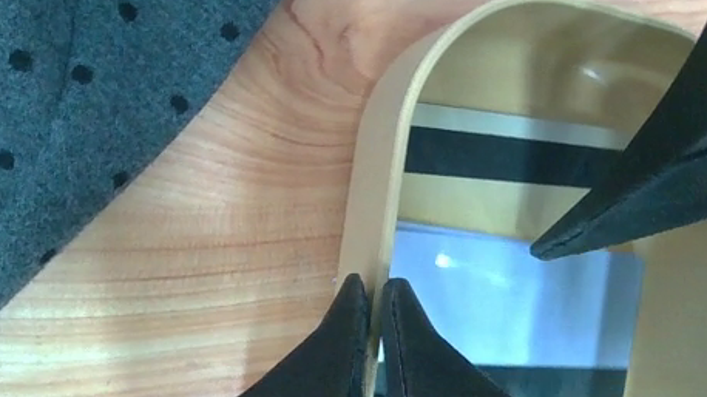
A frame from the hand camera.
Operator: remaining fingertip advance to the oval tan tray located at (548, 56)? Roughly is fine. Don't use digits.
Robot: eight centimetres
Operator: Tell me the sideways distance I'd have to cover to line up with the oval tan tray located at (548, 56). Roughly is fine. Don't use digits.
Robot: right by five centimetres
